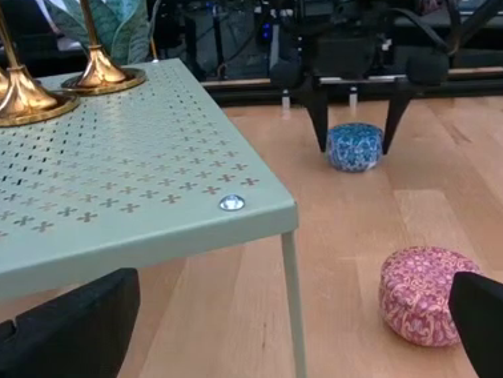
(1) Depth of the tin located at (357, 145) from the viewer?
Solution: 48.4 cm
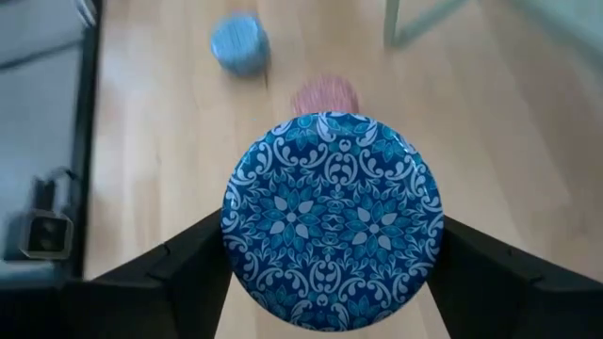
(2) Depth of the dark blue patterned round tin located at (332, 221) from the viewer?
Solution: 7.9 cm
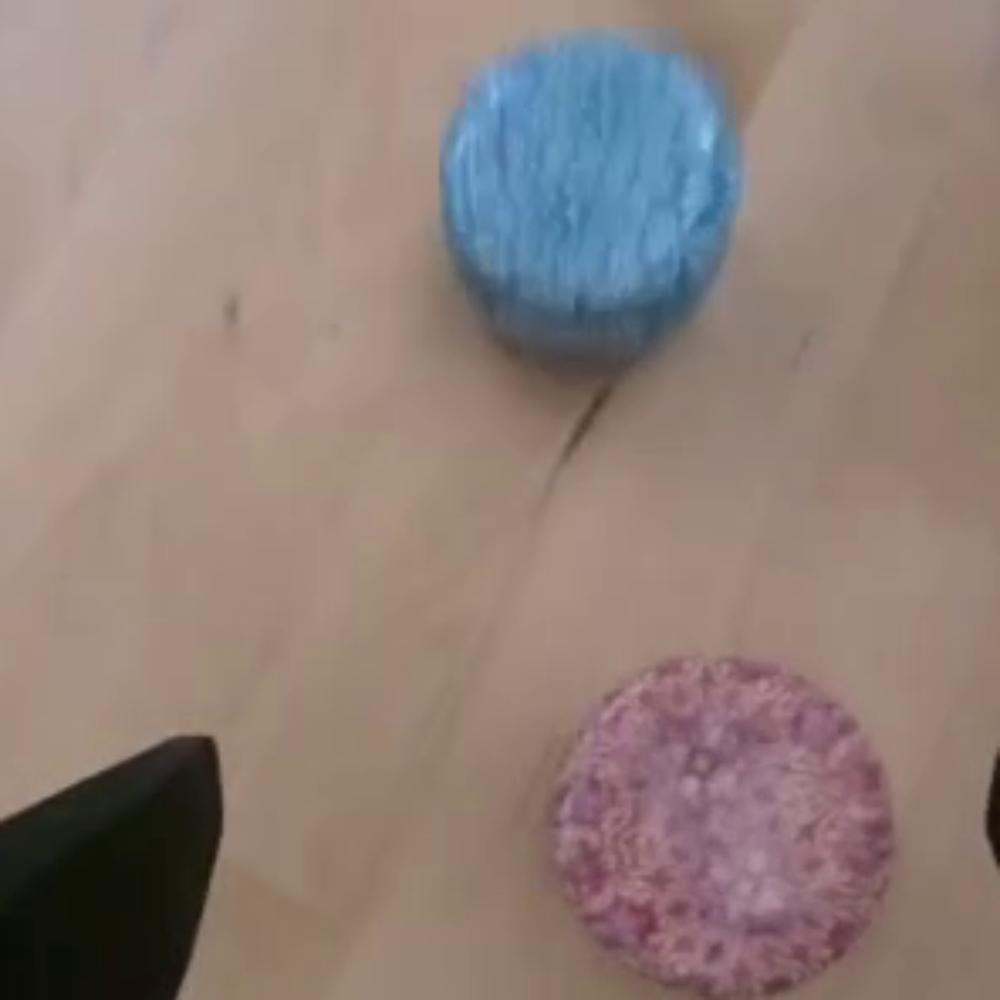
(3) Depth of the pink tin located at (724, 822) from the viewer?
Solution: 19.8 cm
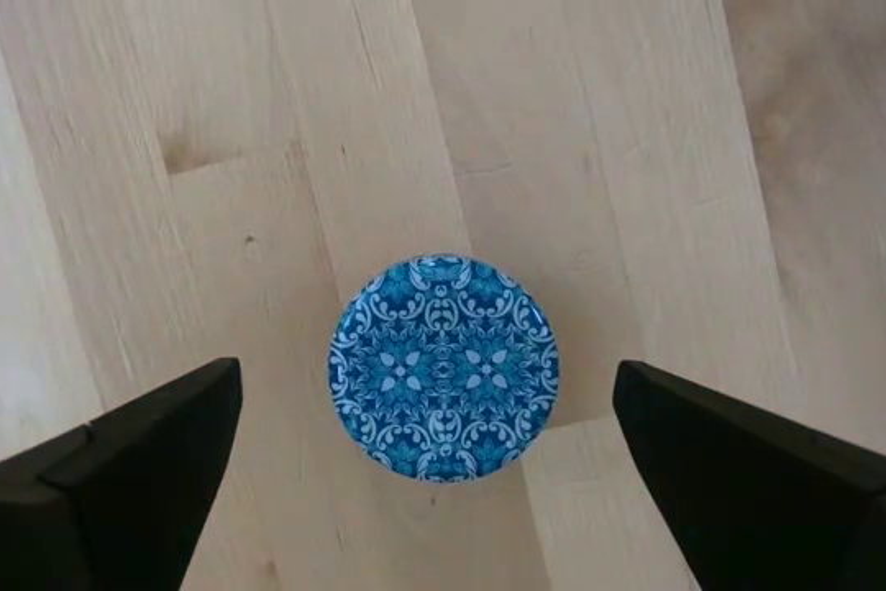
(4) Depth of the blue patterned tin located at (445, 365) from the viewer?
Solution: 14.0 cm
